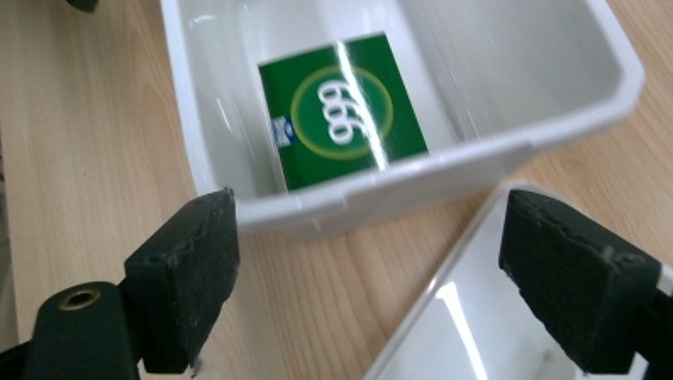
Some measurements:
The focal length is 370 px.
Of point [161, 267] and point [328, 326], the one with the larger depth is point [328, 326].
In this photo, of point [370, 133] and point [92, 43], the more distant one is point [92, 43].
The depth of point [163, 168] is 11.2 inches.
From the viewpoint of this photo, point [85, 68] is 12.5 inches away.
Seen from the camera, point [77, 199] lies at a depth of 11.1 inches.
Straight-line distance, point [163, 168] to point [328, 326]: 6.7 inches.
